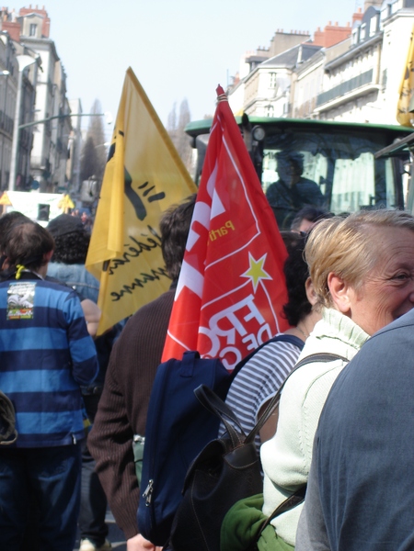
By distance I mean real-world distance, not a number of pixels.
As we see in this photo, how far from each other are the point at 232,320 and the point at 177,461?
67cm

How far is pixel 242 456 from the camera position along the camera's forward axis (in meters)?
2.25

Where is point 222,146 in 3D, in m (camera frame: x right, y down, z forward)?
(0.06, -0.53, 3.45)

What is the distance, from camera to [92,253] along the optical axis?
456 centimetres

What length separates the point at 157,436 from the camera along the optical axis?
2.59 meters

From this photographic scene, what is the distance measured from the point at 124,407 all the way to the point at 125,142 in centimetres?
209

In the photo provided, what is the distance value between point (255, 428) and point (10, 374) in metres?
2.08

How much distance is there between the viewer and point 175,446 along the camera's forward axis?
8.51ft

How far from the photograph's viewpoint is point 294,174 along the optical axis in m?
7.20

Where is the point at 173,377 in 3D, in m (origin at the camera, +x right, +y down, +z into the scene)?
(-0.10, 0.32, 2.62)

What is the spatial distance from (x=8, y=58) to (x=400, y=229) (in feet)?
210

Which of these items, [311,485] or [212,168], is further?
[212,168]

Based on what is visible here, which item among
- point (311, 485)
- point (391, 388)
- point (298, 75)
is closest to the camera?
point (391, 388)

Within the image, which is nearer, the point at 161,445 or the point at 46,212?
the point at 161,445

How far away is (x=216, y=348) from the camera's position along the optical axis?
3.06 metres

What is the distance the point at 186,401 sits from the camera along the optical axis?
2557 millimetres

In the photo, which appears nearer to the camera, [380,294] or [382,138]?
[380,294]

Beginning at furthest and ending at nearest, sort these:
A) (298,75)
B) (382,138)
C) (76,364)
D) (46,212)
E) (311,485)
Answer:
(298,75) → (46,212) → (382,138) → (76,364) → (311,485)

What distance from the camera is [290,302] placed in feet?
9.00

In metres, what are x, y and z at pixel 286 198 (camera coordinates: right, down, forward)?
(0.67, -0.65, 7.14)

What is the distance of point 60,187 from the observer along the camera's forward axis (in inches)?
3066

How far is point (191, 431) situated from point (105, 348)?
2.72 m

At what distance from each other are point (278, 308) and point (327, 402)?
69.0 inches
